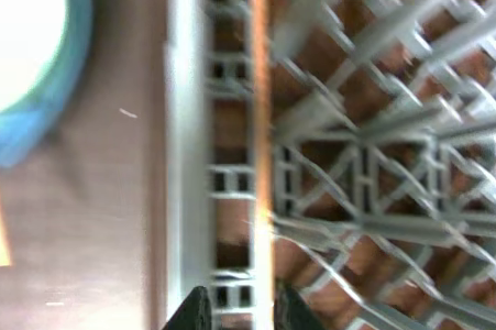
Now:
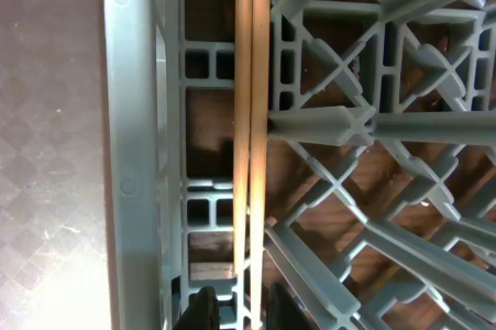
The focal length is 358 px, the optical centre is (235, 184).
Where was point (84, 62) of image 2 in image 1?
[135, 181]
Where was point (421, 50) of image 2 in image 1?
[390, 164]
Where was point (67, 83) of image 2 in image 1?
[122, 197]
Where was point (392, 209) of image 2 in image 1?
[381, 291]
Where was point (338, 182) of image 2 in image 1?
[334, 270]
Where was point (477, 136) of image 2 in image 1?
[428, 239]
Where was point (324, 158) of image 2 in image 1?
[322, 250]
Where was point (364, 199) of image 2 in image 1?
[359, 282]
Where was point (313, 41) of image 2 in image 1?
[308, 163]
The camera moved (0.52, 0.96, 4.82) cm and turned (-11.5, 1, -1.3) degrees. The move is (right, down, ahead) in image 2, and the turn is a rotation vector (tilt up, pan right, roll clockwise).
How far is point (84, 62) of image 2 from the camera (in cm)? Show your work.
In image 1: (135, 181)
Lens distortion: small
Without the rotation = (135, 181) rotated by (11.5, -1, 1.3) degrees = (127, 105)
Disparity in x = 127 - 84 = 43 px
Pixels from centre = 127 - 235 = -108 px
Depth = (focal length * move right - pixels from centre * move ahead) / disparity = (358 * 0.52 - (-108) * 4.82) / 43 = (186.16 - (-520.56)) / 43 = 706.72 / 43 = 16.4 cm
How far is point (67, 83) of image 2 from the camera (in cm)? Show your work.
In image 1: (122, 197)
Lens distortion: small
Without the rotation = (122, 197) rotated by (11.5, -1, 1.3) degrees = (114, 122)
Disparity in x = 114 - 67 = 47 px
Pixels from centre = 114 - 235 = -121 px
Depth = (focal length * move right - pixels from centre * move ahead) / disparity = (358 * 0.52 - (-121) * 4.82) / 47 = (186.16 - (-583.22)) / 47 = 769.38 / 47 = 16.4 cm
